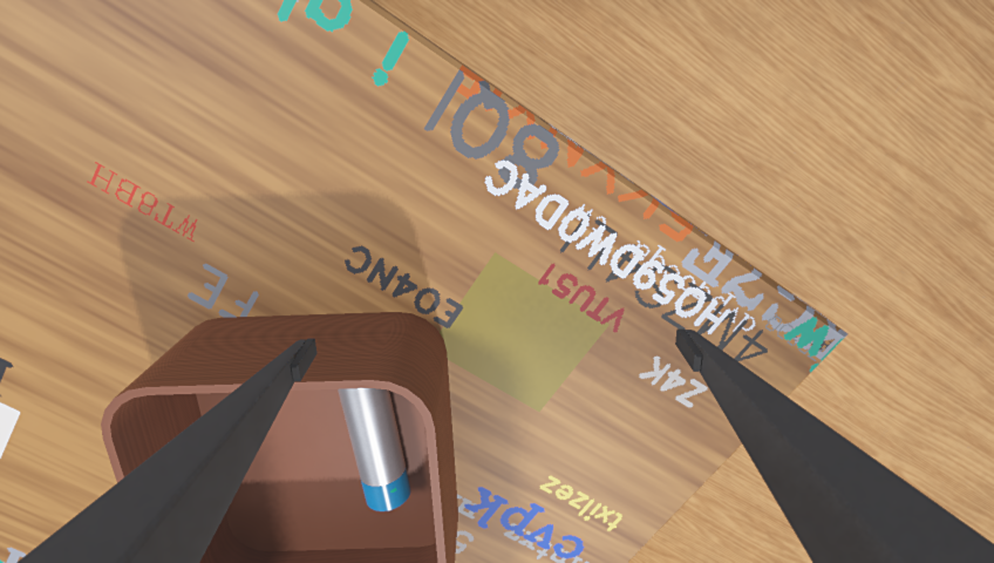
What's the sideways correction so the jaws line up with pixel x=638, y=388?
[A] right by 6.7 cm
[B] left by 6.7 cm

A

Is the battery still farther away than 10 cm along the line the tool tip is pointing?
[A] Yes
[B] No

B

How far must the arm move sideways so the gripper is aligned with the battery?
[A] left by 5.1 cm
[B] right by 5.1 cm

A

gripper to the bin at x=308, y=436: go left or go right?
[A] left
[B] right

A

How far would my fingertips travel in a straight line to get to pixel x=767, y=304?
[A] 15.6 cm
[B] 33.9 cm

A

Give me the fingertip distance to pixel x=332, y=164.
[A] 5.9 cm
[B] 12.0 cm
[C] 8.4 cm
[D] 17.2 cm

B

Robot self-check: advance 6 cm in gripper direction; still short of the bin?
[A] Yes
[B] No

A

